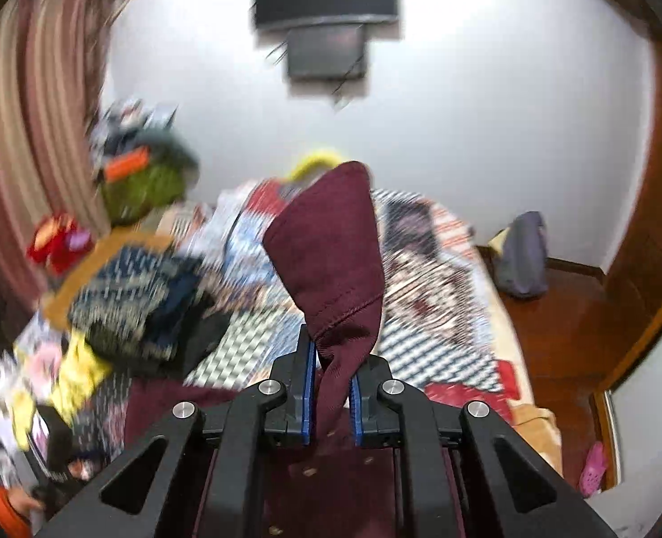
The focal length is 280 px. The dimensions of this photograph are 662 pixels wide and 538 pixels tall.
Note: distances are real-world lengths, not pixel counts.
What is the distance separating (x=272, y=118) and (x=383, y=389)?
158.0 centimetres

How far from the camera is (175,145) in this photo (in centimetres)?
137.9

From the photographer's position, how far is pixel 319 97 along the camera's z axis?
1237 mm

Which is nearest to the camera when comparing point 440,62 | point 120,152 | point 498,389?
point 498,389

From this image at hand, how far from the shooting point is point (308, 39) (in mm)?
989

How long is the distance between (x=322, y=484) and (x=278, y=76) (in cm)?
161.0

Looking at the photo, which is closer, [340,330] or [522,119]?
[340,330]

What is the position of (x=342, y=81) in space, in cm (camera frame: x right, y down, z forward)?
(6.2, -94.1, 115.9)

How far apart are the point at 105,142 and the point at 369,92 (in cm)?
165.8

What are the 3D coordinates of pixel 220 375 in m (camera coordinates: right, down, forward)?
(-0.171, 0.165, 0.383)

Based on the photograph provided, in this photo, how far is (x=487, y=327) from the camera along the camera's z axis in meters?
0.53

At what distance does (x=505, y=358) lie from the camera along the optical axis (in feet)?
1.54

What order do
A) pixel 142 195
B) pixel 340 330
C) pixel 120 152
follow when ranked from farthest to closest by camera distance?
1. pixel 142 195
2. pixel 120 152
3. pixel 340 330

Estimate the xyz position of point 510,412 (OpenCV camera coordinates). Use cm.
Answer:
(28.9, 23.0, 32.9)

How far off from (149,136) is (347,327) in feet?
5.73

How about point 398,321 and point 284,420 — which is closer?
point 284,420

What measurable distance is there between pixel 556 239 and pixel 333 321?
1.94m

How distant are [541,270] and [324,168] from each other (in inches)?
52.96

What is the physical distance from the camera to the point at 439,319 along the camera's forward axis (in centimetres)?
54.5

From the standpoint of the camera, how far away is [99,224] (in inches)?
52.99

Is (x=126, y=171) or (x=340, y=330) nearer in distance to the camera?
(x=340, y=330)

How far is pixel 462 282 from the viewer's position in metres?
0.60

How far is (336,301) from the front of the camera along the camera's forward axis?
96mm
